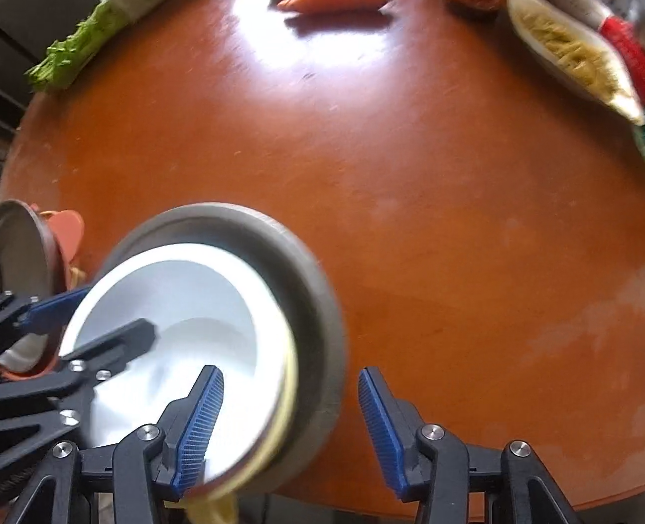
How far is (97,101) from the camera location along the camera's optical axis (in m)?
0.23

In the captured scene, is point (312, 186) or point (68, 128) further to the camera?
point (68, 128)

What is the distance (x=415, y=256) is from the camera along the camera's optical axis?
17.0 centimetres

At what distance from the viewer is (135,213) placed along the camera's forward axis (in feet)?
0.64

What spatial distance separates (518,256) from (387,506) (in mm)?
172

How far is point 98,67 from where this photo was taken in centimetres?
25.2

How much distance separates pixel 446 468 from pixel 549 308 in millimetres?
150

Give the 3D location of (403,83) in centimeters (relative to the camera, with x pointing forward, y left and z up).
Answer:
(19.6, -6.2, 13.3)

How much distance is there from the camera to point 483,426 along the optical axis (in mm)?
145

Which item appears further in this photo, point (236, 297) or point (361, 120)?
point (361, 120)

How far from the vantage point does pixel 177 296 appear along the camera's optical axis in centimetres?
13.5

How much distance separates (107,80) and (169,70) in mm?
99

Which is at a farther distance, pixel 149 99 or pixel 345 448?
pixel 149 99

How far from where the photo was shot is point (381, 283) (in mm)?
169

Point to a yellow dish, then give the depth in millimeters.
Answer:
(212,512), 82 millimeters

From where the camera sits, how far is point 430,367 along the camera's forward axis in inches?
6.14

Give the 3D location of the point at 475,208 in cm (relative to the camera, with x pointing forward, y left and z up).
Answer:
(17.3, -9.5, 3.4)

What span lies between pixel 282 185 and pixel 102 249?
14.6 cm
